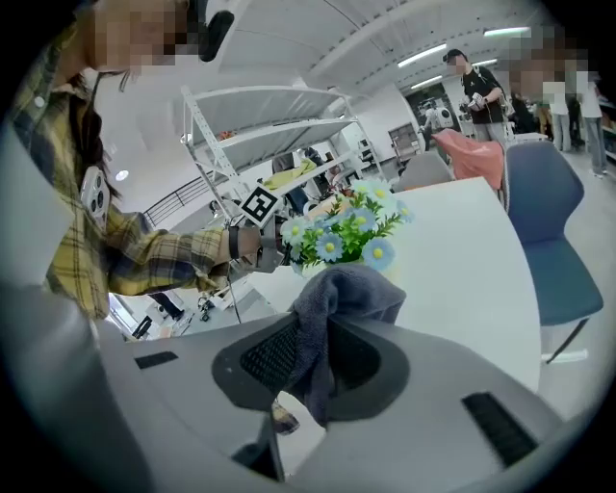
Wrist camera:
[request] Do you think point column 377, row 141 or point column 264, row 255 is closer to the camera? Tell me briefly.
[reply] Point column 264, row 255 is closer.
[request] Do you think point column 372, row 127 or point column 253, row 164 is closer to the camera? Tell me briefly.
[reply] Point column 253, row 164 is closer.
[request] Do you think point column 398, row 143 or point column 289, row 130 is closer to the camera? Tell me briefly.
[reply] Point column 289, row 130 is closer.
[request] Straight-line distance, point column 377, row 141 to point column 289, row 130 (feet)? Tell me briefly.
[reply] That's roughly 16.1 ft.
[request] What distance is point column 245, row 115 from the camera at (feet)? Tell me briefly.
[reply] Roughly 3.4 ft from the viewpoint.
[request] How far is point column 398, row 143 away from point column 245, row 115 (feet)? Tell me briefly.
[reply] It's about 16.5 ft.
[request] distance point column 264, row 255 and point column 372, row 127
Use feet. Tell me briefly.
[reply] It comes to 19.6 ft.
